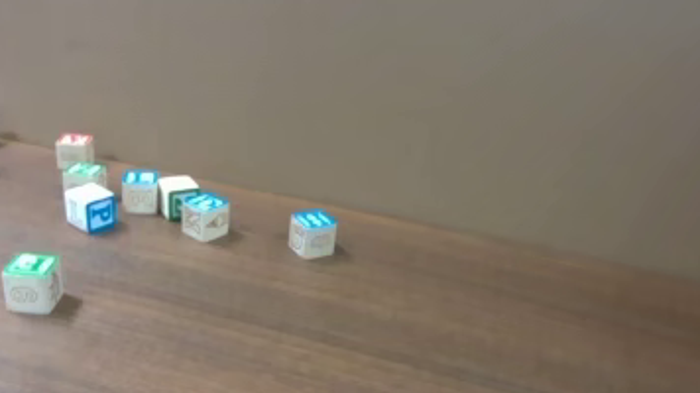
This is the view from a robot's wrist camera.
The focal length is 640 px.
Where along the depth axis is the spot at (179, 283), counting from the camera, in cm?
48.3 cm
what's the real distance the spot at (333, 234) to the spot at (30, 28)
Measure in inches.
15.9 in
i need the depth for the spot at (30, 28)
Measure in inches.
26.3 in
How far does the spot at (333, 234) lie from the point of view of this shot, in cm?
54.8 cm
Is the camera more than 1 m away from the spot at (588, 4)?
no
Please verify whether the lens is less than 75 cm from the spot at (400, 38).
yes
